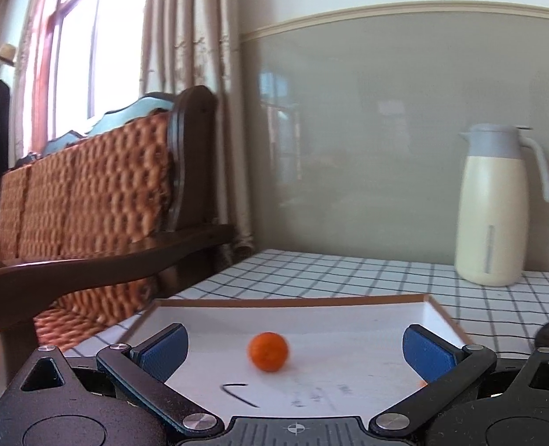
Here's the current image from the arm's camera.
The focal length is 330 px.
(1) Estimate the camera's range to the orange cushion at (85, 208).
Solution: The orange cushion at (85, 208) sits about 84.1 centimetres away.
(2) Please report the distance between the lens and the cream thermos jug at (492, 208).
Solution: Maybe 44.2 centimetres.
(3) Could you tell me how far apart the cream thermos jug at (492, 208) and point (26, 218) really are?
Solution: 157.8 centimetres
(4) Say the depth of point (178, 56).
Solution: It's about 77.1 centimetres away.
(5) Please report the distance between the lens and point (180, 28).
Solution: Roughly 75.6 centimetres from the viewpoint.
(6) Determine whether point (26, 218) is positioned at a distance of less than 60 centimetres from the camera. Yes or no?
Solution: No.
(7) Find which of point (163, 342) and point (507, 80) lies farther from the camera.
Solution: Point (507, 80) is the more distant one.
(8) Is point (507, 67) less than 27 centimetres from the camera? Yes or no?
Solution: No.
